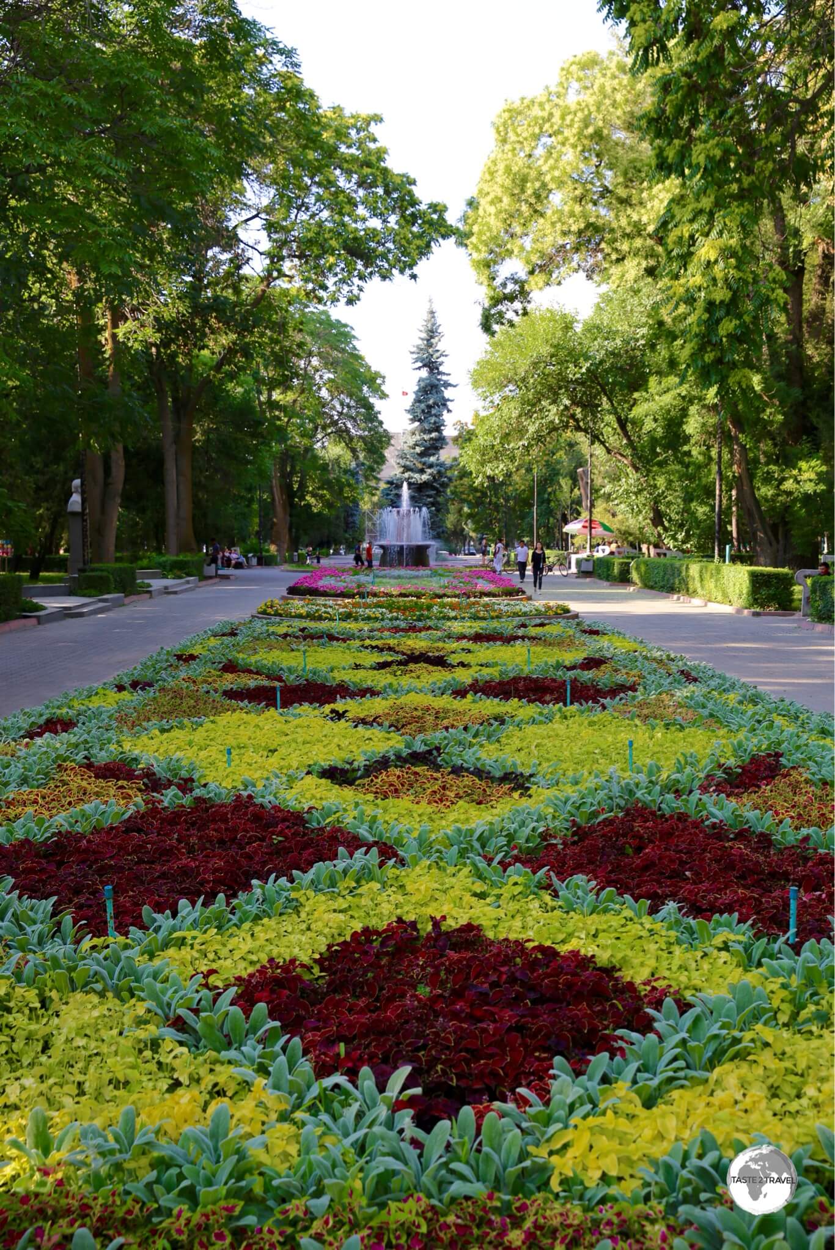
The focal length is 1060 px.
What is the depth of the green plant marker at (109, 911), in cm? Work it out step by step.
Edge pixels: (108, 884), (111, 937)
Physical size across the line of sight ≈ 20.3 cm
Apparent size = sqrt((111 - 108)^2 + (937 - 884)^2) = 53 px
Distance from the camera = focal length * physical size / apparent size = 1060 * 20.3 / 53 = 406.0 cm
